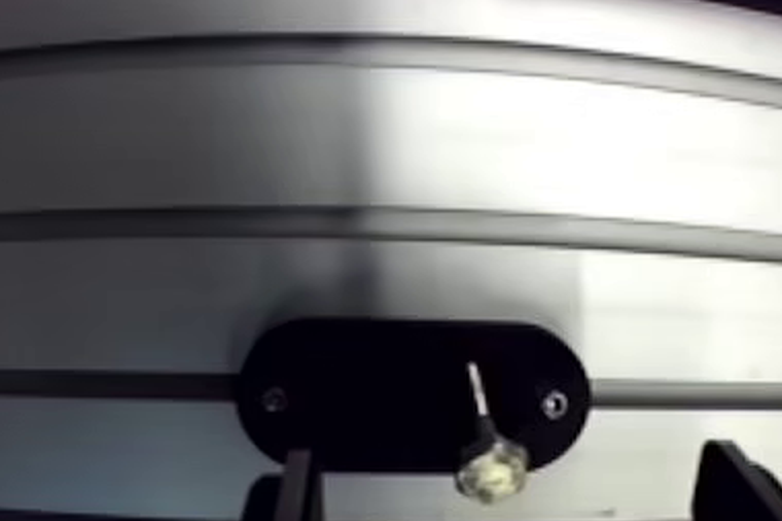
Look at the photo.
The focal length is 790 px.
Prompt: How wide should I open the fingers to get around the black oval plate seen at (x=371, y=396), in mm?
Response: about 43 mm

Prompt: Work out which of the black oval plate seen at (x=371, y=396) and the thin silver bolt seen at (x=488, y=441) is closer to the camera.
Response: the thin silver bolt

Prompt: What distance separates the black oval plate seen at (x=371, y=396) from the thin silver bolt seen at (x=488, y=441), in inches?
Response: about 1.7 in

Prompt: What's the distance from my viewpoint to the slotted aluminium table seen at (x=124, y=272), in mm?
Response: about 224 mm

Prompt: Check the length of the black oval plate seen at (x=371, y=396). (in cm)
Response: about 10.3 cm

